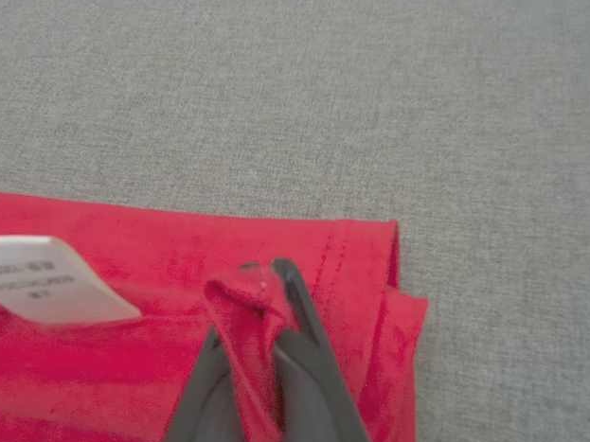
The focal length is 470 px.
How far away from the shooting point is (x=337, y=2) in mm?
213

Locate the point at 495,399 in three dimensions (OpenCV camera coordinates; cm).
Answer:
(4.9, 4.4, 12.0)

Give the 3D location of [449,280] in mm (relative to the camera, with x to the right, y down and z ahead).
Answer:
(43, 17, 135)

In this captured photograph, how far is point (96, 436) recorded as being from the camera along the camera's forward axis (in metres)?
0.125

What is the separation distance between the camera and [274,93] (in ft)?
0.601

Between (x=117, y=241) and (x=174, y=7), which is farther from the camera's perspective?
(x=174, y=7)

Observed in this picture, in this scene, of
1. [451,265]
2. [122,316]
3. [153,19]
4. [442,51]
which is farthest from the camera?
[153,19]

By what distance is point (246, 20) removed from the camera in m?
0.214

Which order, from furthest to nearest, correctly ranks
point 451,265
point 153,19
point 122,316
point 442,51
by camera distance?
1. point 153,19
2. point 442,51
3. point 451,265
4. point 122,316

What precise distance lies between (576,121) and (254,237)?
0.114m

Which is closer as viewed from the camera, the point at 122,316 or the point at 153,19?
the point at 122,316

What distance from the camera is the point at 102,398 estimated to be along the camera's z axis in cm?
12.0

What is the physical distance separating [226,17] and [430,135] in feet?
0.391

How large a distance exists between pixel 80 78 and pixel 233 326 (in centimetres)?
17.7

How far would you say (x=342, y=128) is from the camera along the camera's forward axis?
0.169 m

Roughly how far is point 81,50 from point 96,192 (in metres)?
0.097

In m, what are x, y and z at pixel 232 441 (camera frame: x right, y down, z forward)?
(-0.008, 0.030, 0.064)

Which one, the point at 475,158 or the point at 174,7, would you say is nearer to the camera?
the point at 475,158

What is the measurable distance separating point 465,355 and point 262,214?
0.230 ft

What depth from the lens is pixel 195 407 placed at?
6.5cm

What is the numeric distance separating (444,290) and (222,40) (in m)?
0.146

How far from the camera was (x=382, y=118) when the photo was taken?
0.556ft

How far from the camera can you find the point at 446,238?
14.2 cm
